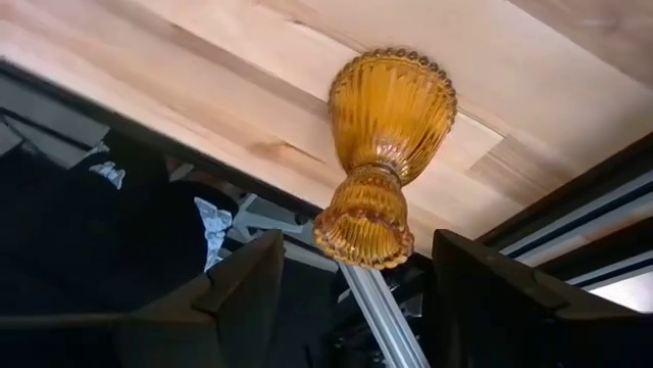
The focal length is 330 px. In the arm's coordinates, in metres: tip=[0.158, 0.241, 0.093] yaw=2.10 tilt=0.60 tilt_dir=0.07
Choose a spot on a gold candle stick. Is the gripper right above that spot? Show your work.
Gold candle stick: at (393, 93)
Spot straight below the gripper: (404, 100)
Error right in the picture: about -0.006 m
Error up in the picture: about 0.000 m
Picture right, in the arm's axes = (cos(yaw), sin(yaw)) = (cos(2.10), sin(2.10)) = (-0.505, 0.863)
Picture up, in the arm's axes = (-sin(yaw), cos(yaw)) = (-0.863, -0.505)
Move = error right * picture right + error up * picture up = -0.006 * (-0.505, 0.863) + 0.000 * (-0.863, -0.505) = (0.003, -0.005) m
New position = tip + move = (0.158, 0.241) + (0.003, -0.005) = (0.161, 0.236) m
Length of the move = sqrt(0.003^2 + (-0.005)^2) = 0.006 m
Lined up (within 0.02 m)? 0.006 < 0.02, so yes
